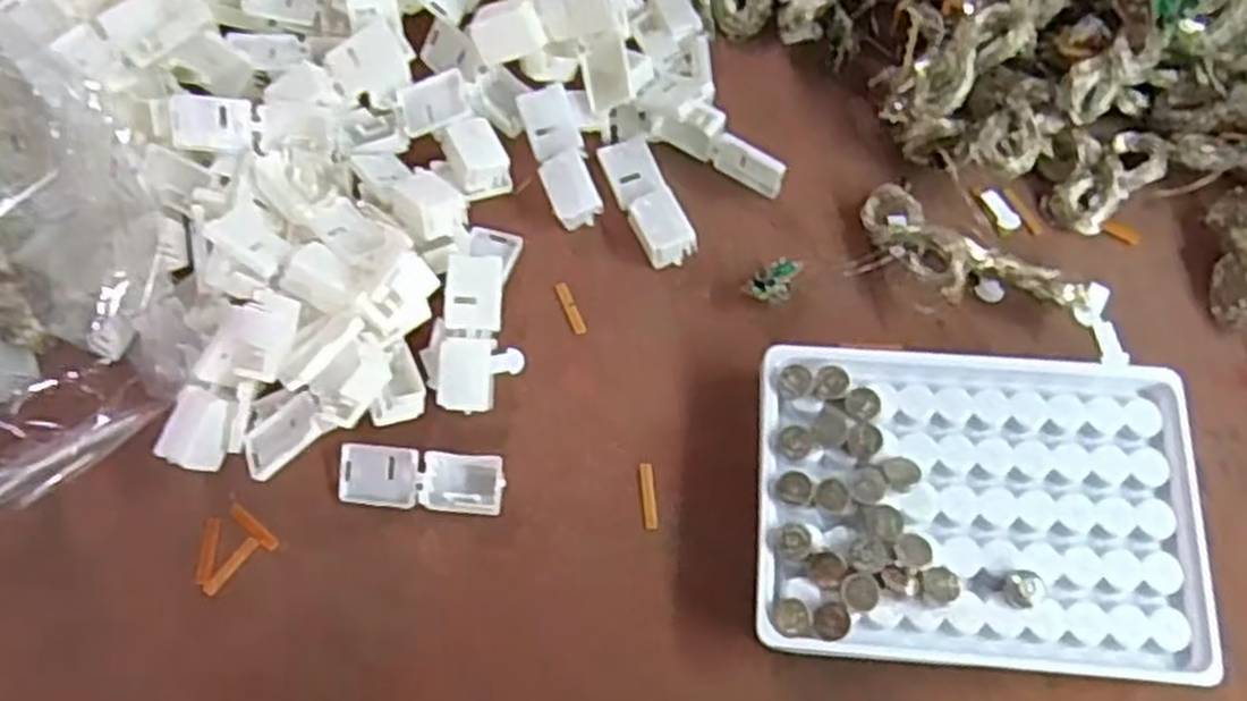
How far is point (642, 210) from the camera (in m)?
0.333
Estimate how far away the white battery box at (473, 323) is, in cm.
31.1
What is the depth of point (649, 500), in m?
0.296
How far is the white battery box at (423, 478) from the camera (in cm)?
29.9
